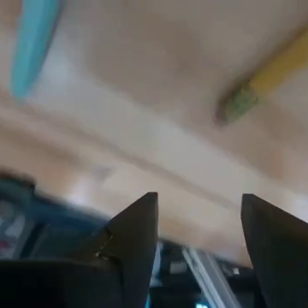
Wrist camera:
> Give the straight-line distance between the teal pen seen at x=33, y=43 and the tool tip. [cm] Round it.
8 cm
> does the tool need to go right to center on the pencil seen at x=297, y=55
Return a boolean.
True
